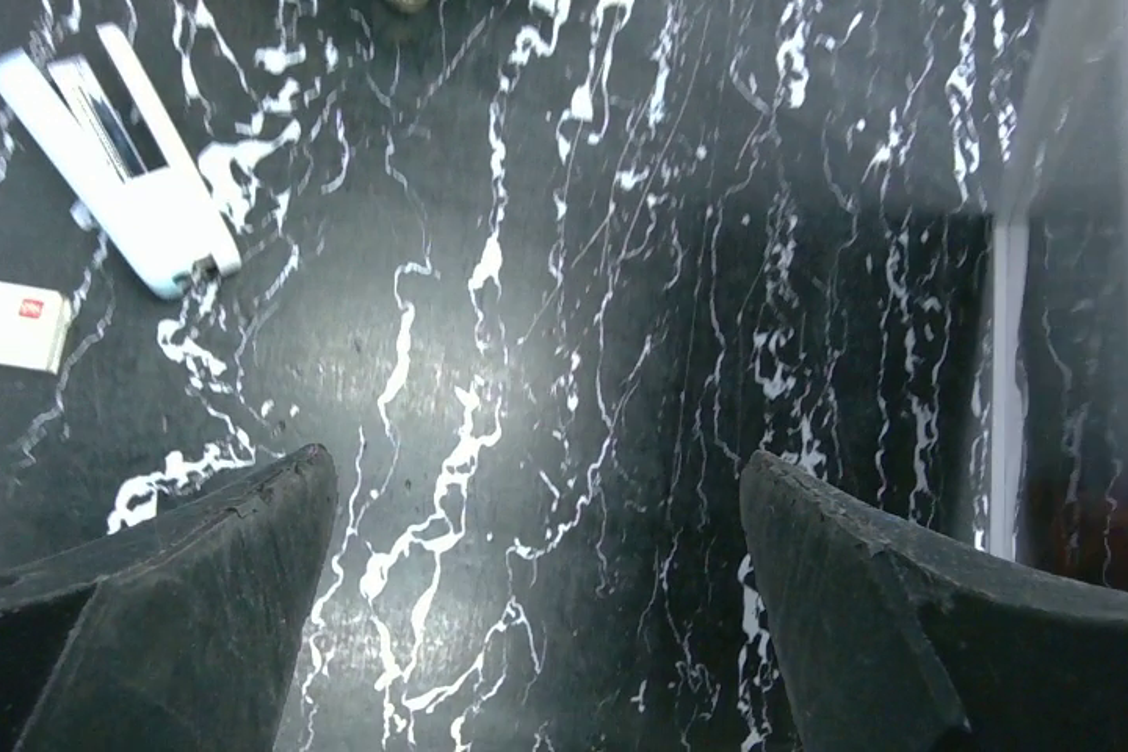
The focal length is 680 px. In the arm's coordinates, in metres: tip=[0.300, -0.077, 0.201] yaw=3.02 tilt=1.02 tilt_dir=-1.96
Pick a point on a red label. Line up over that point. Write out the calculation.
Red label: pixel (32, 309)
Where the gripper would land: (385, 453)
Error right in the image ≈ -0.140 m
Error up in the image ≈ 0.056 m
Image right, in the arm's axes = (cos(yaw), sin(yaw)) = (cos(3.02), sin(3.02)) = (-0.993, 0.121)
Image up, in the arm's axes = (-sin(yaw), cos(yaw)) = (-0.121, -0.993)
Move = error right * image right + error up * image up = -0.140 * (-0.993, 0.121) + 0.056 * (-0.121, -0.993) = (0.132, -0.073) m
New position = tip + move = (0.300, -0.077) + (0.132, -0.073) = (0.432, -0.150) m
Distance to move = sqrt(0.132^2 + (-0.073)^2) = 0.151 m
Lined up before moving (within 0.02 m)? 0.151 >= 0.02, so no
